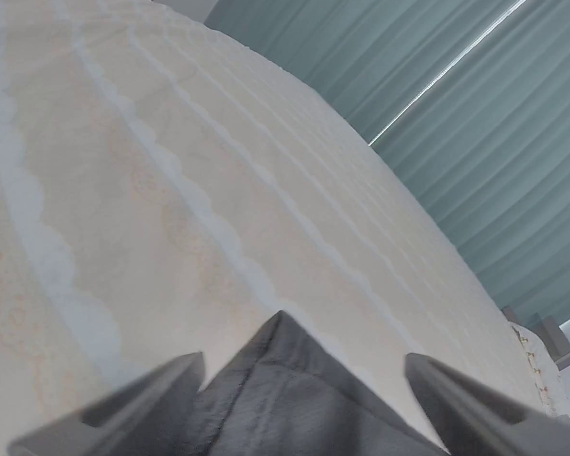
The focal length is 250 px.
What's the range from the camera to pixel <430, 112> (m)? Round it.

1.13 m.

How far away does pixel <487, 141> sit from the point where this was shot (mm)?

1017 mm.

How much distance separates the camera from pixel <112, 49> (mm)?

174 mm.

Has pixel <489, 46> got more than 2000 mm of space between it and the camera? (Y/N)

N.

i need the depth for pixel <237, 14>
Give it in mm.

1482 mm.

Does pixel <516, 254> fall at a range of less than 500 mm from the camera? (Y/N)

N.

